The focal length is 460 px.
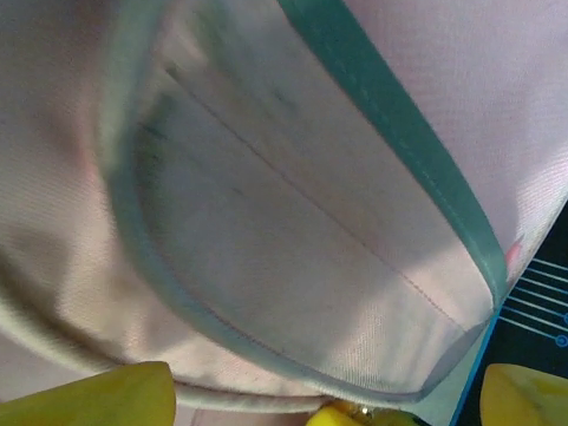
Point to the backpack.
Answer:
(296,174)

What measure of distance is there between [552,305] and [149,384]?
2.454 feet

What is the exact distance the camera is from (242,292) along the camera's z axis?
0.100m

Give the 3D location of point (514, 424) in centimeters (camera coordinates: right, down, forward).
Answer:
(4.0, 3.6, 7.5)

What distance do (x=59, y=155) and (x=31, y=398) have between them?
41 millimetres

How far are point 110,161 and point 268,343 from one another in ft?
0.177

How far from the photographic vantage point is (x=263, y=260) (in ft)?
0.326

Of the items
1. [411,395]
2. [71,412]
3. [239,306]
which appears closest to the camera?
[71,412]

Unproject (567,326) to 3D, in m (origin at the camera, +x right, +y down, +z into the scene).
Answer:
(0.428, 0.171, 0.655)

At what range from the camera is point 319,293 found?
110mm

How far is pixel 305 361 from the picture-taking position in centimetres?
11.6

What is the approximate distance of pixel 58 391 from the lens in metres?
0.080

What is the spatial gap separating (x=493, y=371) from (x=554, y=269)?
0.729 meters

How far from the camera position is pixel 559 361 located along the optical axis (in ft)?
2.107

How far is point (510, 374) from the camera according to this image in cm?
7.9

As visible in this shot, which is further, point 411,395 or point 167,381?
point 411,395

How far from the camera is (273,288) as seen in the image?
0.103 m

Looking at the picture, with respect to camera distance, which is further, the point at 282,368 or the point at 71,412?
the point at 282,368
